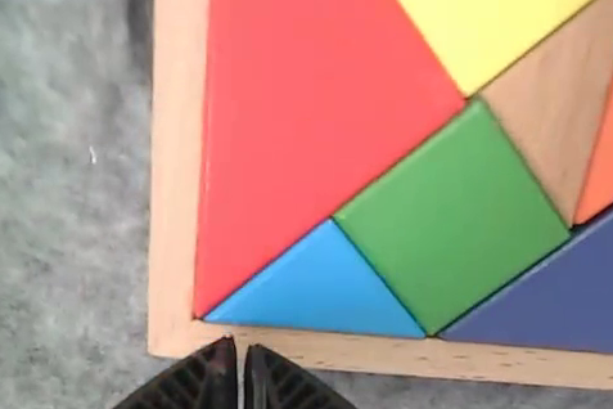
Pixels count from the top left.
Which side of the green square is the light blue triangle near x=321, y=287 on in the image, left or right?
Left.
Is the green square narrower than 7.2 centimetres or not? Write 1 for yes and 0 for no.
1
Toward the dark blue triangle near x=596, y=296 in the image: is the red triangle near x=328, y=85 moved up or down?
Down.
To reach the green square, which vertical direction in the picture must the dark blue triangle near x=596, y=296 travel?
Up.
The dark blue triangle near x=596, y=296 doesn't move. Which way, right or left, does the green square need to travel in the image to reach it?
Right.
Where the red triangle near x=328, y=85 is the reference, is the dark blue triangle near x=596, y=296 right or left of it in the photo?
Right.
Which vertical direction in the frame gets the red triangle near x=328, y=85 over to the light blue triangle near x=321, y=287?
Down.
